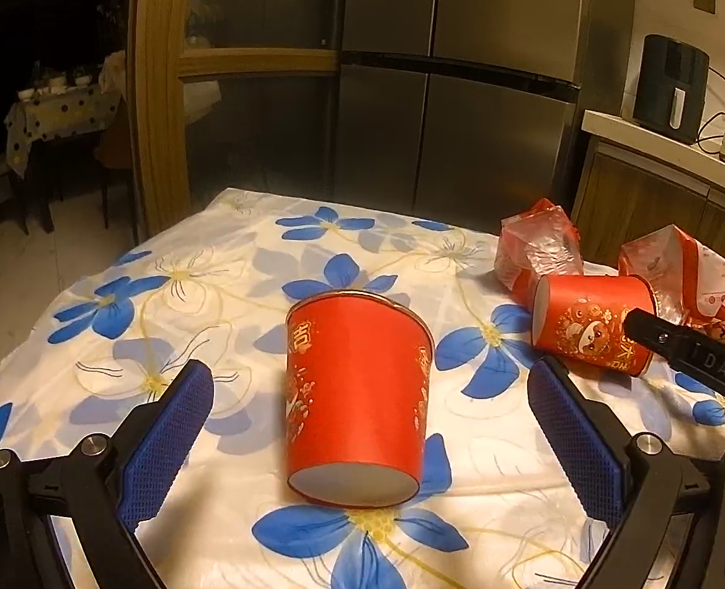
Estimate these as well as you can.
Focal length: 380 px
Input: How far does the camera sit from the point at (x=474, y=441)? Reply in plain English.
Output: Roughly 18.8 centimeters from the viewpoint.
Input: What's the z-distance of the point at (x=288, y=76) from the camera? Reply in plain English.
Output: Estimated at 100.4 centimeters.
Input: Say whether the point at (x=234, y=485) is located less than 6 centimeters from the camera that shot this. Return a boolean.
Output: False
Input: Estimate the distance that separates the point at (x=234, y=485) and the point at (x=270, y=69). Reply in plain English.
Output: ~106.6 centimeters
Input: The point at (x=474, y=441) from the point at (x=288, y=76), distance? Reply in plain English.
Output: 113.1 centimeters
